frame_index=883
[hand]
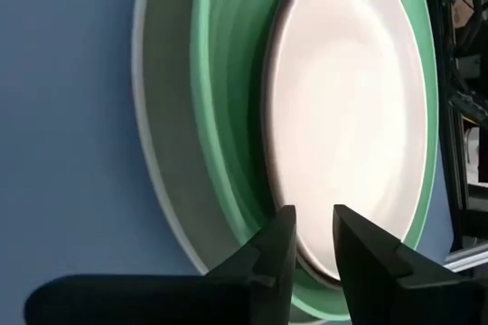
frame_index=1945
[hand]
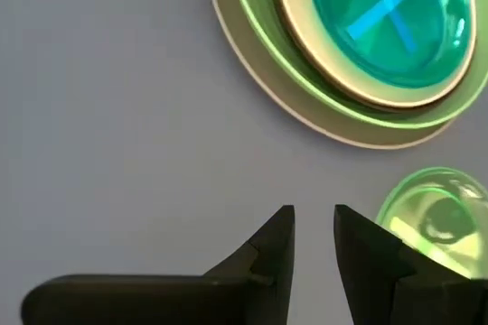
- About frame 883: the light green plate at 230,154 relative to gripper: Left by 3.1 cm, then up by 2.1 cm, then forward by 1.0 cm
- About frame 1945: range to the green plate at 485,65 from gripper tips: 24.0 cm
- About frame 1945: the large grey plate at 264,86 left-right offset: Left by 2.5 cm
